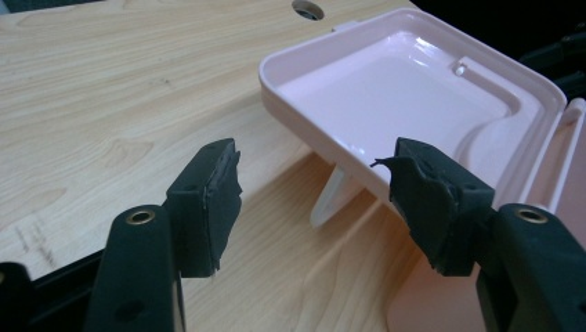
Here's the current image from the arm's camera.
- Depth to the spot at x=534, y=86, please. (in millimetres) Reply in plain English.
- In camera coordinates, the spot at x=534, y=86 has a depth of 246 mm.
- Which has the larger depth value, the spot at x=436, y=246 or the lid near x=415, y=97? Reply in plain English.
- Between the lid near x=415, y=97 and the spot at x=436, y=246, the one that lies farther from the camera is the lid near x=415, y=97.
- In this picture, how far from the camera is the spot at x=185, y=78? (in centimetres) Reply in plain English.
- The distance between the lens and the spot at x=185, y=78 is 28.9 cm.
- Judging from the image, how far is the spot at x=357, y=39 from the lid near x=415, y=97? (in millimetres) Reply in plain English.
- The distance of the spot at x=357, y=39 from the lid near x=415, y=97 is about 67 mm.
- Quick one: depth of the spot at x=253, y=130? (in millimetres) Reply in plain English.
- The distance between the lens and the spot at x=253, y=130 is 280 mm.
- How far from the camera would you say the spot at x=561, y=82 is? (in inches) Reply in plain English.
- The depth of the spot at x=561, y=82 is 12.2 in.
